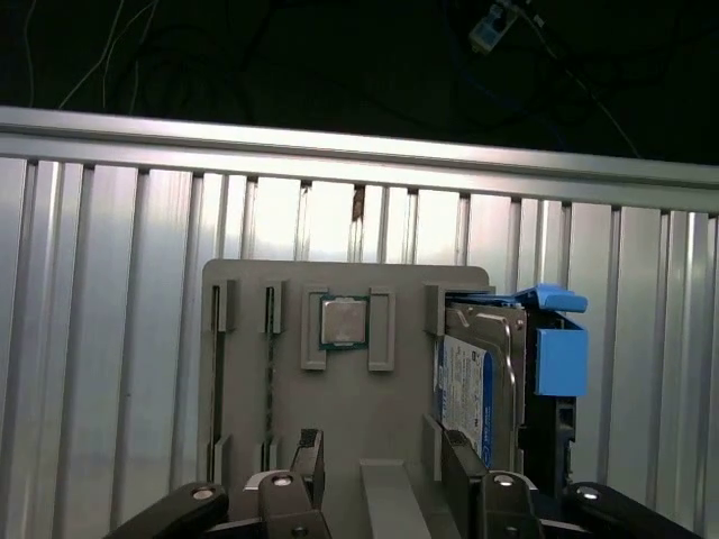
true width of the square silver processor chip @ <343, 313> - 1.2 inches.
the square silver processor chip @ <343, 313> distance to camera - 12.3 inches.
